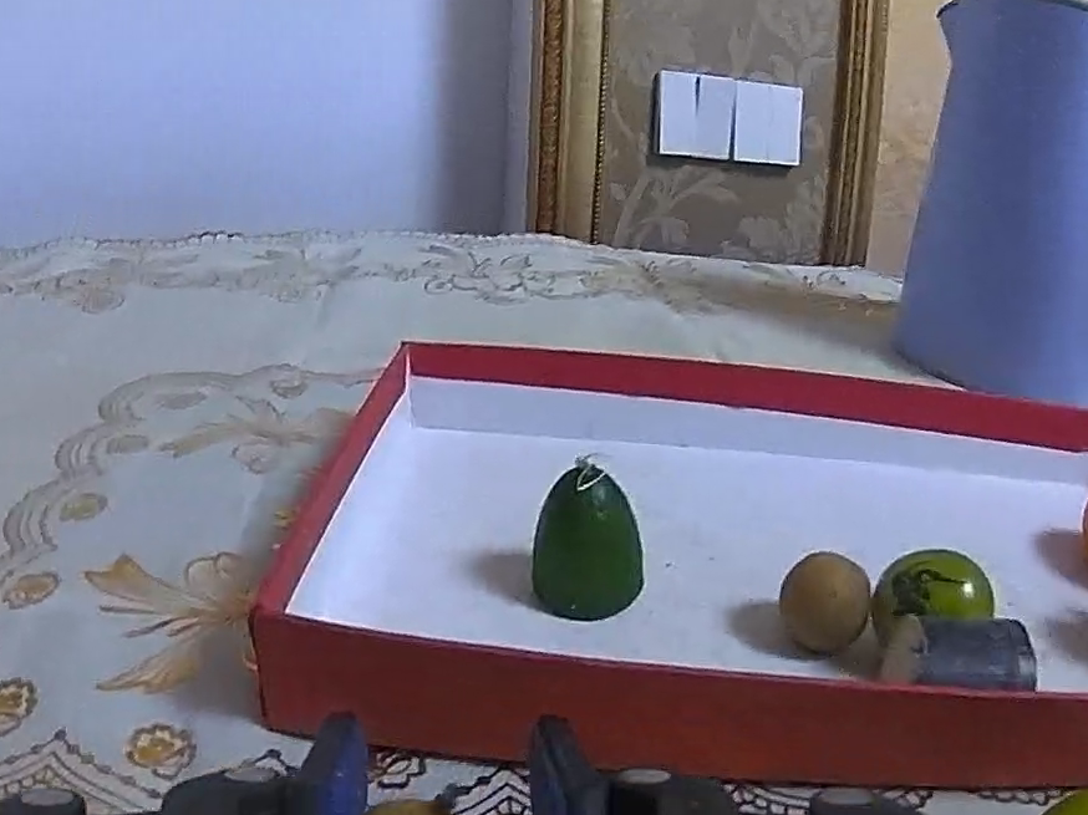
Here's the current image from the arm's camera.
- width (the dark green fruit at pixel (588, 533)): 2.8cm
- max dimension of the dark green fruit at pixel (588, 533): 4.3cm
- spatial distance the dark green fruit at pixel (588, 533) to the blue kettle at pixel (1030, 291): 33.4cm
